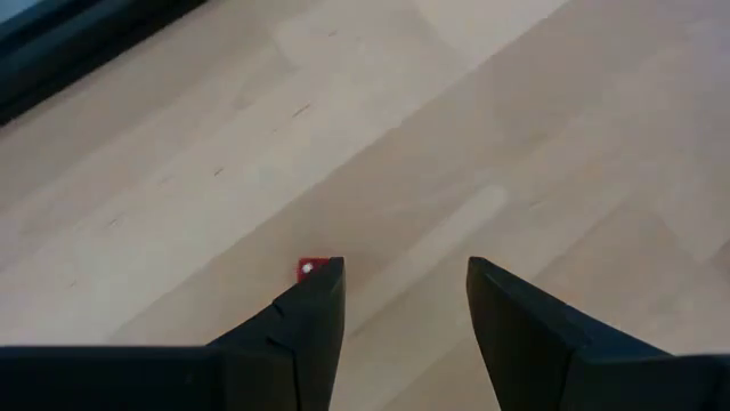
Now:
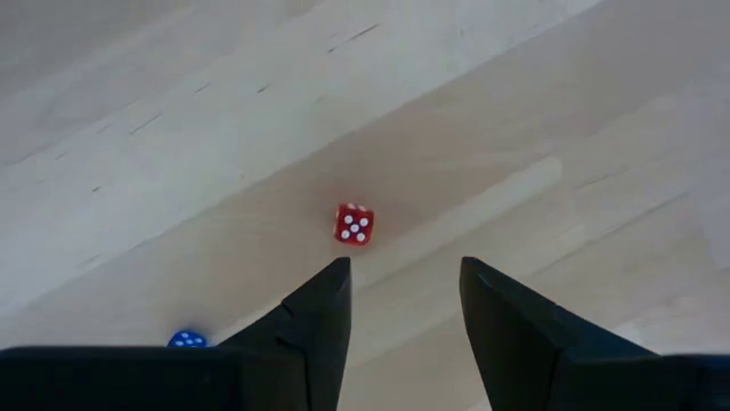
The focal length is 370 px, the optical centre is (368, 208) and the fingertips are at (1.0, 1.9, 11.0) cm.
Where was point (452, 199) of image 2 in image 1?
[410, 236]
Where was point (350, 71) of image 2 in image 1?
[295, 141]
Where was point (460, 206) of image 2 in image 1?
[419, 241]
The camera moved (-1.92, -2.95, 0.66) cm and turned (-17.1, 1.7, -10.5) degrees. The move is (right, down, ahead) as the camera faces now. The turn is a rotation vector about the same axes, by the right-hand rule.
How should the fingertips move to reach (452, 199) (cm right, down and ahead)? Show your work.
Same point in image 1: (410, 236)
Lens distortion: small
With the camera's turn undone = (410, 236) rotated by (17.1, -1.7, 10.5) degrees = (404, 131)
Shift in y = 131 - 199 = -68 px
Pixels from centre = 131 - 208 = -77 px
Depth = (focal length * move down - pixels from centre * move ahead) / shift = (370 * (-2.95) - (-77) * 0.66) / (-68) = (-1091.5 - (-50.82)) / (-68) = -1040.68 / (-68) = 15.3 cm
Right of the camera = (x - centre x) * depth / focal length = (452 - 368) * 15.3 / 370 = 3.5 cm
Down from the camera = (y - centre y) * depth / focal length = (199 - 208) * 15.3 / 370 = -0.4 cm
Offset = (right, down, depth) - fingertips = (3.5, -0.4, 15.3) - (1.0, 1.9, 11.0) = (2.5, -2.3, 4.3) cm
Between the fingers? no
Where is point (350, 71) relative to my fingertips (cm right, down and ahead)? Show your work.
Same point in image 1: (295, 141)
Lens distortion: small
With the camera's turn undone = (295, 141) rotated by (17.1, -1.7, 10.5) degrees = (301, 1)
Shift in y = 1 - 71 = -70 px
Pixels from centre = 1 - 208 = -207 px
Depth = (focal length * move down - pixels from centre * move ahead) / shift = (370 * (-2.95) - (-207) * 0.66) / (-70) = (-1091.5 - (-136.62)) / (-70) = -954.88 / (-70) = 13.6 cm
Right of the camera = (x - centre x) * depth / focal length = (350 - 368) * 13.6 / 370 = -0.7 cm
Down from the camera = (y - centre y) * depth / focal length = (71 - 208) * 13.6 / 370 = -5.0 cm
Offset = (right, down, depth) - fingertips = (-0.7, -5.0, 13.6) - (1.0, 1.9, 11.0) = (-1.7, -6.9, 2.6) cm
Between the fingers? no
